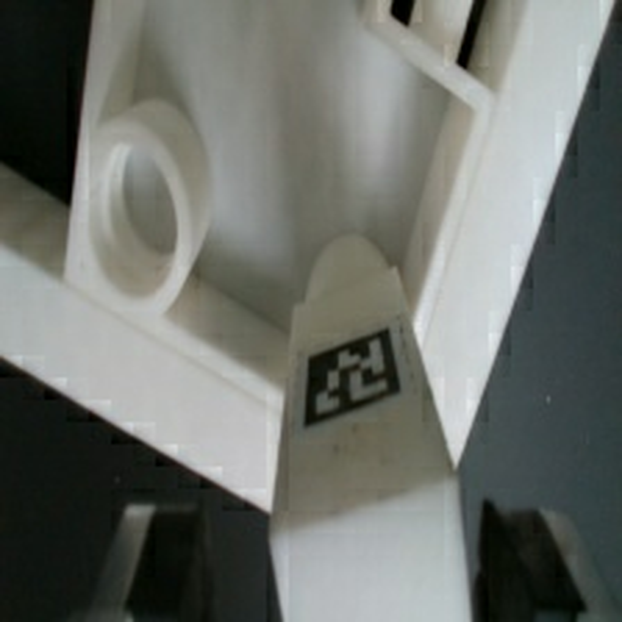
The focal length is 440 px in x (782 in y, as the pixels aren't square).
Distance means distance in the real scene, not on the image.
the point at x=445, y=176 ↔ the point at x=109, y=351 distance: 106 millimeters
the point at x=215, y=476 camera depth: 143 millimeters
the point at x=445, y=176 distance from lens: 129 millimeters
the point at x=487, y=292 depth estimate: 127 millimeters
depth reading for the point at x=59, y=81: 144 millimeters
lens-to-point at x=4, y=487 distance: 177 millimeters
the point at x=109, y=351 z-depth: 135 millimeters
